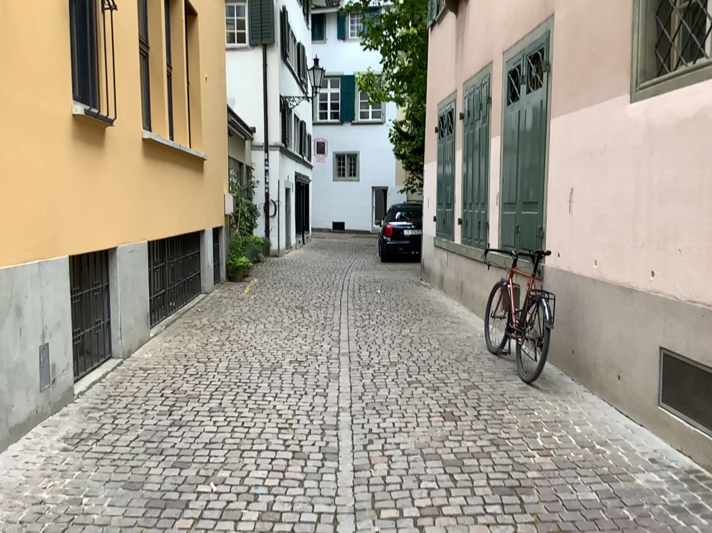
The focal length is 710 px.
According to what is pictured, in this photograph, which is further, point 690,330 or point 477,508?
point 690,330

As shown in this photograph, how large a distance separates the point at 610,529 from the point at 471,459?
1.04 meters

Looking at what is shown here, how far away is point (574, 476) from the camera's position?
12.3ft

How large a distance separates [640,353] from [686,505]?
1322 millimetres

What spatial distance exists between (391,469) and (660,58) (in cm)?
305

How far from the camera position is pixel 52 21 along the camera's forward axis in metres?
4.73

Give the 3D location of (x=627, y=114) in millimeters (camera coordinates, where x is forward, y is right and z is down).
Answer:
(4736, 1818, -1018)

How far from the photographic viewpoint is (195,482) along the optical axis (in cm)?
368

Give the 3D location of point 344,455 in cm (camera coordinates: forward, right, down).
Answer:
(413, -6, 112)

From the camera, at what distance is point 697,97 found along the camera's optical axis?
3916mm

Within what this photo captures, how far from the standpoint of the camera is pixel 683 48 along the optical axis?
427 cm

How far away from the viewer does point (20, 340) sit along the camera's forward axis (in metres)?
4.27

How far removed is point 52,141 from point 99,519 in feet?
8.68

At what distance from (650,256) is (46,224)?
3.87m

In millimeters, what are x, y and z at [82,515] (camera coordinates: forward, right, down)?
(3249, -1259, 1152)

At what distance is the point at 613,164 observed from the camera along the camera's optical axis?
4.91 m

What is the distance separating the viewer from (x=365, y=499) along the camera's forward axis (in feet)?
11.6

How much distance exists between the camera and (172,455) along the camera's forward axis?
4.04 m

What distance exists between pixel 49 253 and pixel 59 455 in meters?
1.42
